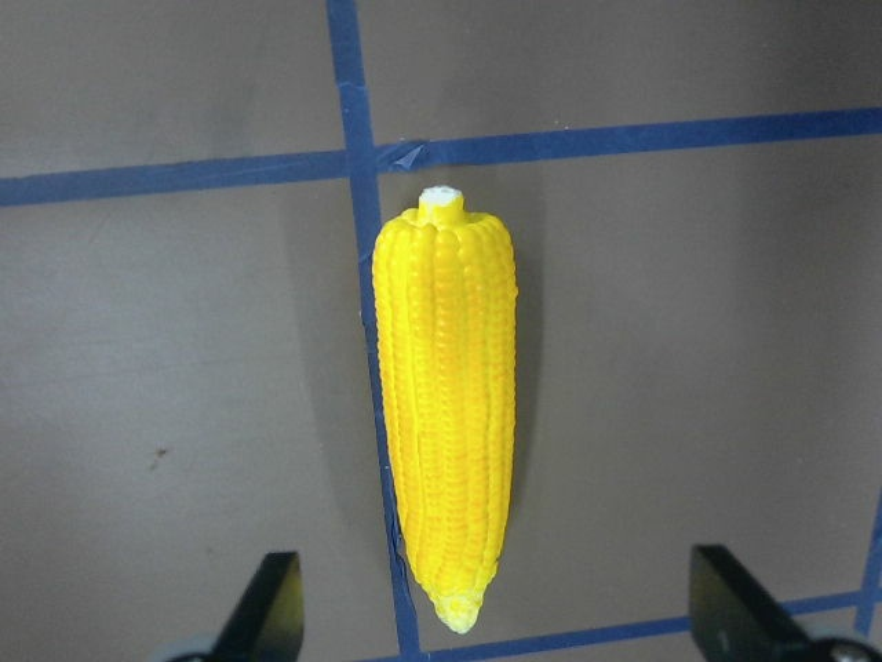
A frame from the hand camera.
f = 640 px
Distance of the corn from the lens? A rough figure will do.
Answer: 22 cm
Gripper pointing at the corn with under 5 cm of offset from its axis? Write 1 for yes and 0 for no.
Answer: 1
